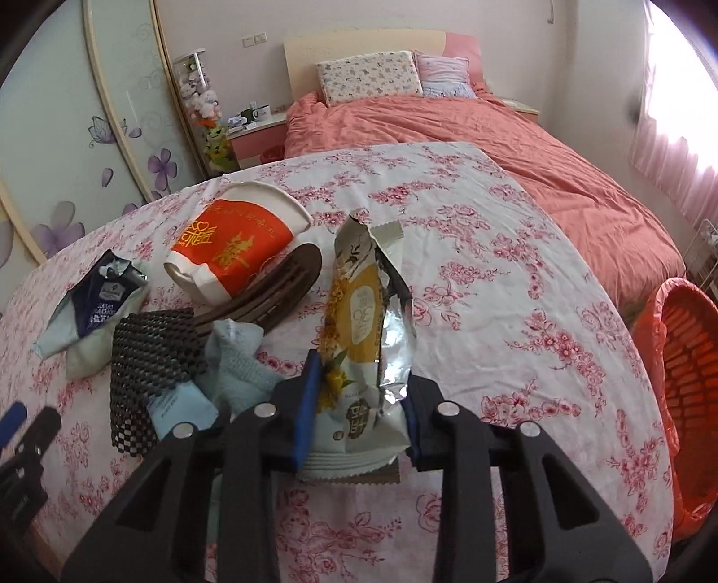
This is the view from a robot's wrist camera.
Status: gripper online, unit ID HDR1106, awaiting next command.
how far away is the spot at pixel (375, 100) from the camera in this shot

About 1.433 m.

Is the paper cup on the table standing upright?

No, it's on its side.

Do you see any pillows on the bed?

Yes, there are pillows at the head of the bed.

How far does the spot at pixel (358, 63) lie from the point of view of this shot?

About 1.362 m.

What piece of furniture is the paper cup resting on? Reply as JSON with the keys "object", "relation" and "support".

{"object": "paper cup", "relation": "on", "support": "table"}

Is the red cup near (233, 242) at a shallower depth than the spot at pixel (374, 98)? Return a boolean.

True

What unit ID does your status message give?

HDR1106

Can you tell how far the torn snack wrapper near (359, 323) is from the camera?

About 0.109 m.

